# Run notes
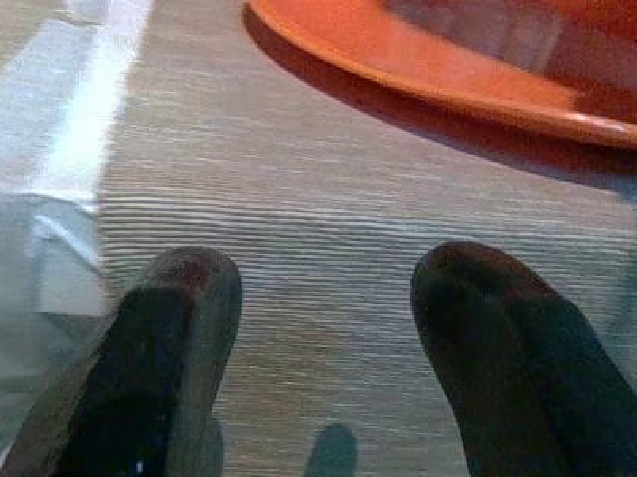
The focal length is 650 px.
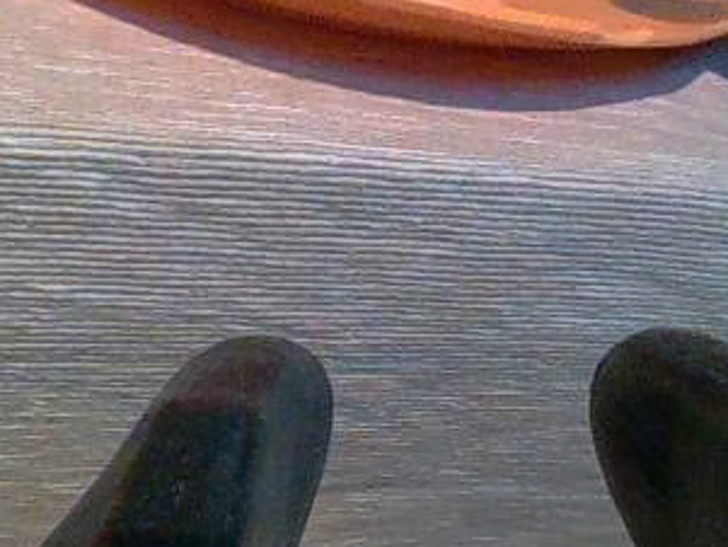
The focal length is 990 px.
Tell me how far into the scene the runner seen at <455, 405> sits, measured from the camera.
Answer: ~0.188 meters
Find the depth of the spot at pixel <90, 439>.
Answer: ~0.171 meters
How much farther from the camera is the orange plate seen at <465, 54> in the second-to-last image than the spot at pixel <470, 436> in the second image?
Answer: 0.104 meters
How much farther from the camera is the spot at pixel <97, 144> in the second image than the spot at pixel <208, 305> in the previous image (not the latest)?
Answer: 0.059 meters
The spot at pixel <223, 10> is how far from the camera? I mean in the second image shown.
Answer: ~0.188 meters
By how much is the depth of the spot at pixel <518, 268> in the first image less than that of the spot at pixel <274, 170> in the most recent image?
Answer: 0.058 meters
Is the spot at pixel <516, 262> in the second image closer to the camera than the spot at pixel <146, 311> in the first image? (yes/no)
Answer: no
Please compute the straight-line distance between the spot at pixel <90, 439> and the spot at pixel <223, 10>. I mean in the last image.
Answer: ~0.083 meters
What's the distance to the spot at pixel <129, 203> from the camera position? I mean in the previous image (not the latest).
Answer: ~0.153 meters
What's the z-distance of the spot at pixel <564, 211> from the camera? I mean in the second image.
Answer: ~0.165 meters
